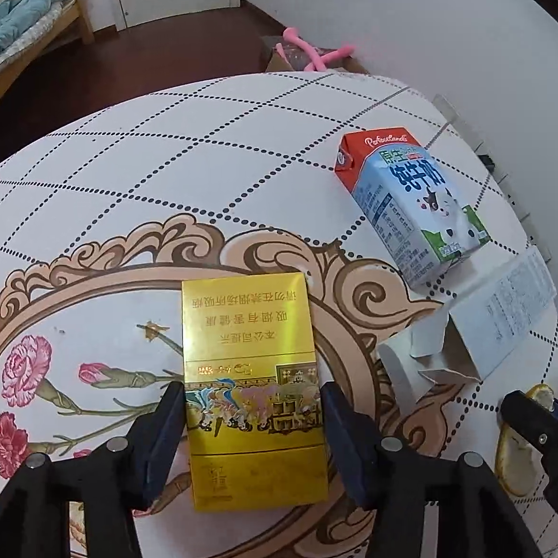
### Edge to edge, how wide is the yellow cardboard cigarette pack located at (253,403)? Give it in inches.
Roughly 2.1 in.

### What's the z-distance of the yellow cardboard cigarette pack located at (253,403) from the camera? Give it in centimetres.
10.8 cm or so.

